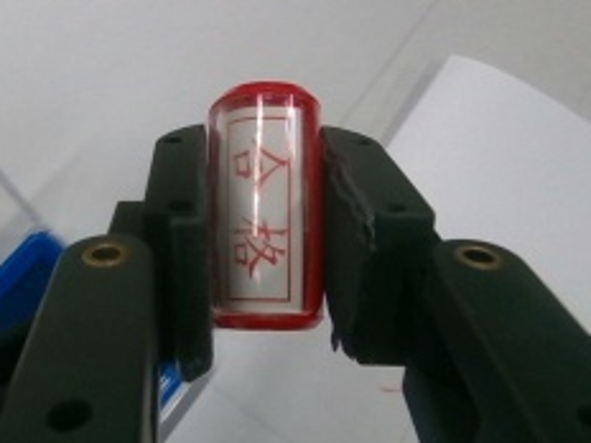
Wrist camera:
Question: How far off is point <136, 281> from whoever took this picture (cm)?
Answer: around 7.2 centimetres

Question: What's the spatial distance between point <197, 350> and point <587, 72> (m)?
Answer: around 0.298 metres

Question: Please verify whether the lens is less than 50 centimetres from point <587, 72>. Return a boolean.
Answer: true

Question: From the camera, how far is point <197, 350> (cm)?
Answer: around 8.8 centimetres

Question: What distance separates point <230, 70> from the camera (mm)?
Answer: around 277 millimetres

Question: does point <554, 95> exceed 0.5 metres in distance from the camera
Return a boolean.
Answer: false

